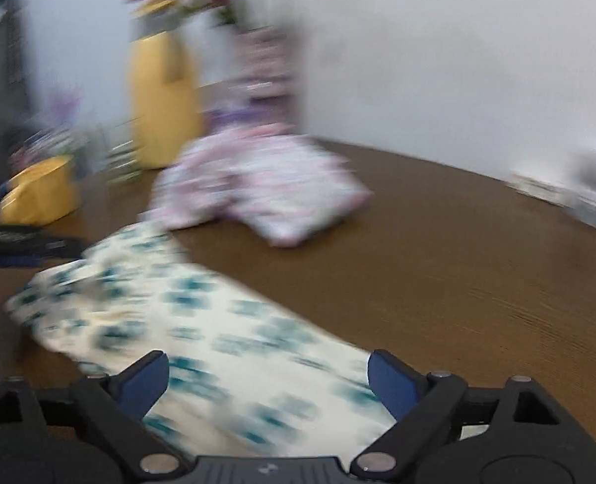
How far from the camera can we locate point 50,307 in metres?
0.269

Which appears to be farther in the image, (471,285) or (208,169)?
(208,169)

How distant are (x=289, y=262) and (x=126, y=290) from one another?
0.155 meters

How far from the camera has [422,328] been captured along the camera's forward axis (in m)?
0.275

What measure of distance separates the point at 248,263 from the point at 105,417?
29.6 centimetres

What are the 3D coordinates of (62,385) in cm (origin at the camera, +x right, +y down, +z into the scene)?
(-17.5, 10.5, 22.1)

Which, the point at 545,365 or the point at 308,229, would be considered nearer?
the point at 545,365

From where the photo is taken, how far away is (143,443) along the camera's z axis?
0.057m

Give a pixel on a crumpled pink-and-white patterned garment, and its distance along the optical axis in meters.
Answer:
(260,183), 0.390 meters

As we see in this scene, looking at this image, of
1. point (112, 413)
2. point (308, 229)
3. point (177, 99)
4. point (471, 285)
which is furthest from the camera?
point (177, 99)

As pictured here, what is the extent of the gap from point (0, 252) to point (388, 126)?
0.665 meters

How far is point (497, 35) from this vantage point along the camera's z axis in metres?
0.482

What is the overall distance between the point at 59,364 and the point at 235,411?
0.161 metres

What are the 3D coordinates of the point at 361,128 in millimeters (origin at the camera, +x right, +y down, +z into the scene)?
(131, -231, 727)

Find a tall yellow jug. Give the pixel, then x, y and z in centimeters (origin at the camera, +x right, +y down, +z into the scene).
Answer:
(164, 99), at (-22.6, -25.0, 57.7)

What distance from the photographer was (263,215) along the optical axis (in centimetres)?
38.6

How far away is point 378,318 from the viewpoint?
28.7 centimetres

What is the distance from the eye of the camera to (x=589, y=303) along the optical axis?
285 millimetres

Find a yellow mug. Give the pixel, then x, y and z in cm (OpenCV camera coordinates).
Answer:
[39,193], at (-37.0, -7.7, 44.0)

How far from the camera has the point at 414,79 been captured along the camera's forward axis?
614 millimetres
